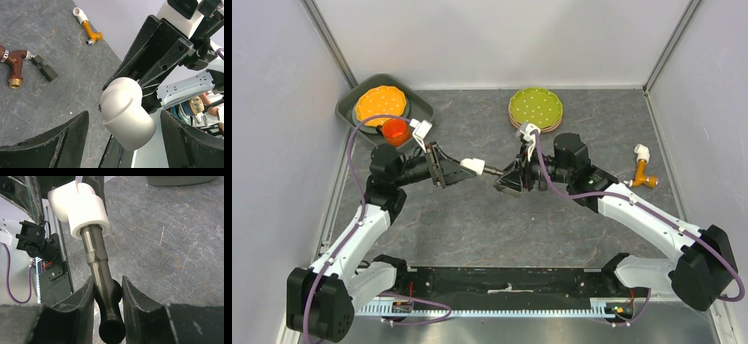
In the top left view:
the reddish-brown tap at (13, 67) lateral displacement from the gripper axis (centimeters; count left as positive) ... +24.6
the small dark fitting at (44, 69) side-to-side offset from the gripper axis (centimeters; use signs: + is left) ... +20.9
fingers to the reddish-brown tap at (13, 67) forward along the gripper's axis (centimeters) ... 17.5
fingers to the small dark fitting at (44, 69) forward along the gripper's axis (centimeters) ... 21.6
